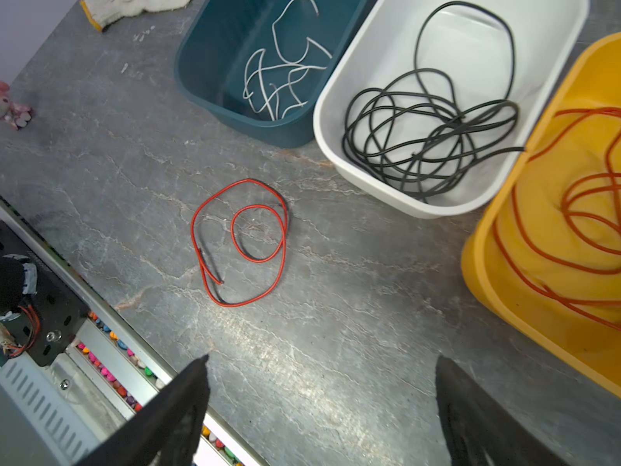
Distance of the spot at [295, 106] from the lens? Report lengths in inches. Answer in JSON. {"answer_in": 11.1}
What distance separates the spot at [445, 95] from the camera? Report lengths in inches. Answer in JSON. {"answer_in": 10.7}
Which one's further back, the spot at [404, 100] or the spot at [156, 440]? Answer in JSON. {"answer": "spot at [404, 100]"}
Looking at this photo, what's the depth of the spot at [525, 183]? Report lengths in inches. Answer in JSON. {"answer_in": 9.5}
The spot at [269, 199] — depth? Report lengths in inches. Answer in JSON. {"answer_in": 11.6}
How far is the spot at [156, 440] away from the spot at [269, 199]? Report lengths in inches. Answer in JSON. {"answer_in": 9.4}
